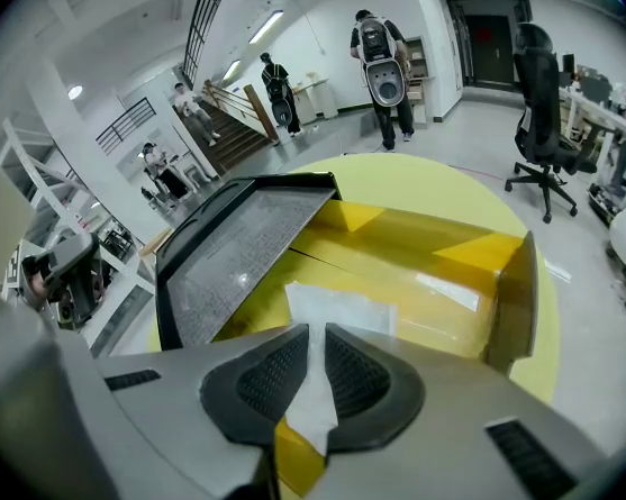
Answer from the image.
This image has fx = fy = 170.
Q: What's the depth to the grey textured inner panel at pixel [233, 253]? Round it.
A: ~16 cm.
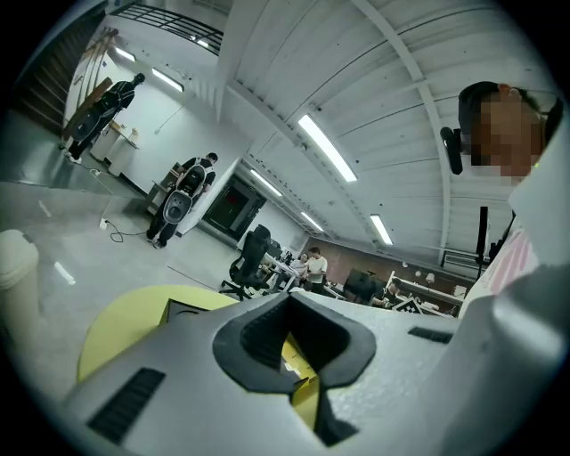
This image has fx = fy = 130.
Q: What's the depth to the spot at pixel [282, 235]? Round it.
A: ~469 cm.
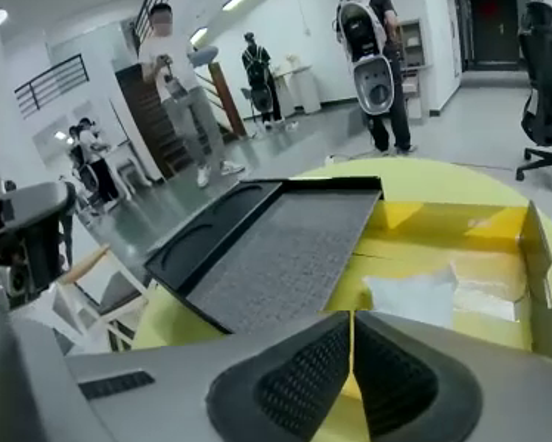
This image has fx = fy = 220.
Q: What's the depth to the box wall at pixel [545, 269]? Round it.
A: ~9 cm.
